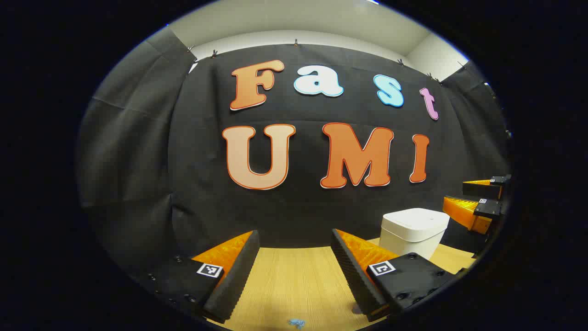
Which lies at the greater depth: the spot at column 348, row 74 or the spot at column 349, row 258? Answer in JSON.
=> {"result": "spot at column 348, row 74"}
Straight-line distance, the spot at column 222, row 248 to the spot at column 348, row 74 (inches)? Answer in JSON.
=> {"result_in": 34.7}
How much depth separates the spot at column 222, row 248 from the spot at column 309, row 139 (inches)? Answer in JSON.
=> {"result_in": 20.2}
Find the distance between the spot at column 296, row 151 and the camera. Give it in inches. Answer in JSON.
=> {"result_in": 24.2}
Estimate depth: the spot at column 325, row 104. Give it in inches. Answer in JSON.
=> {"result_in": 23.6}
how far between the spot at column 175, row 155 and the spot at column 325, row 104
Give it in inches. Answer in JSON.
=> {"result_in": 28.8}
